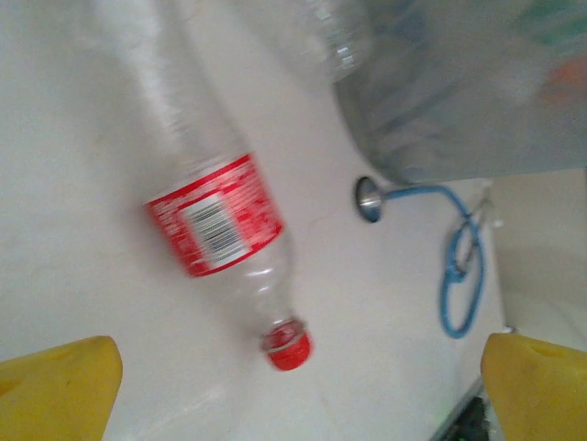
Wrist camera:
* **the spot at pixel (292, 171) range from camera:** 29 centimeters
* **the spot at pixel (218, 218) compared to the spot at pixel (44, 396), nearer:** the spot at pixel (44, 396)
* **the spot at pixel (495, 209) to the spot at pixel (157, 195) straight line:** 62 centimeters
* **true distance the spot at pixel (491, 123) to the spot at pixel (529, 152):** 4 centimeters
* **the spot at pixel (44, 396) distance from the spot at pixel (218, 218):** 11 centimeters
* **measured depth of the spot at pixel (491, 123):** 26 centimeters
* **distance camera to the spot at pixel (495, 209):** 63 centimeters
* **measured depth of the spot at pixel (157, 195):** 18 centimeters
